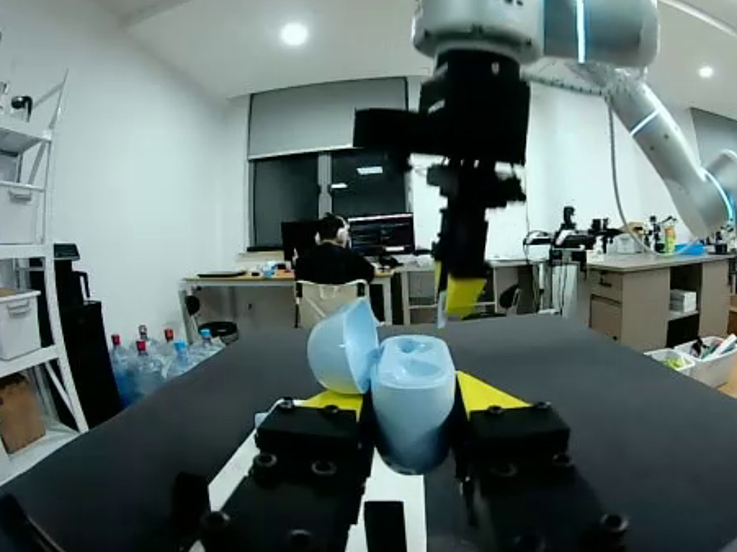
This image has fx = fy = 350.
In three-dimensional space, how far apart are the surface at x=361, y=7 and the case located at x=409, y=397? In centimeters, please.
Around 235.6 cm.
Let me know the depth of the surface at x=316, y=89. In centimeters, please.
Around 287.6 cm.
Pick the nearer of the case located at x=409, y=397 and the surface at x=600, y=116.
The case located at x=409, y=397.
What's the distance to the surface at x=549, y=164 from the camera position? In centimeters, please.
Around 255.7 cm.
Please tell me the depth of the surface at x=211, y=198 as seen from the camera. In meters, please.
Around 2.896 m.
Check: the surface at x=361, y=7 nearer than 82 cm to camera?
No.
